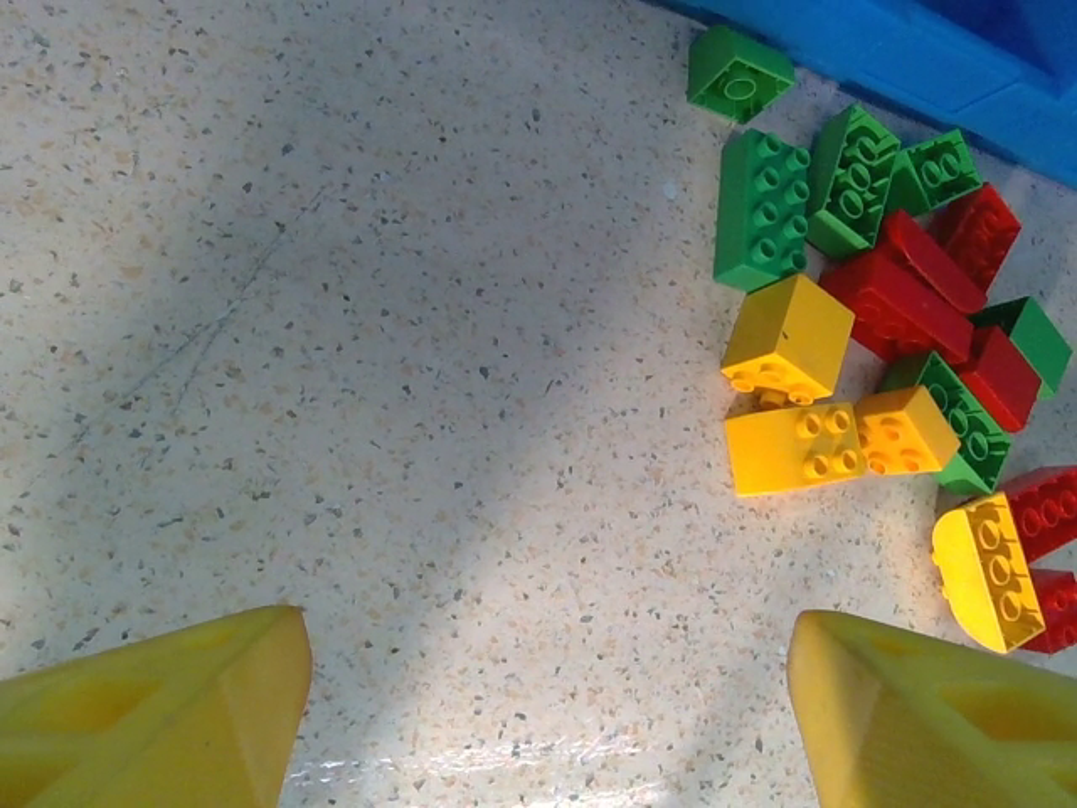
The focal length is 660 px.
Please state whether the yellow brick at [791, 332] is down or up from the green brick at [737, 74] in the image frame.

down

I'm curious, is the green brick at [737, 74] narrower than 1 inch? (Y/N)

N

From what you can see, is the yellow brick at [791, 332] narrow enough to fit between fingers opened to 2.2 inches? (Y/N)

Y

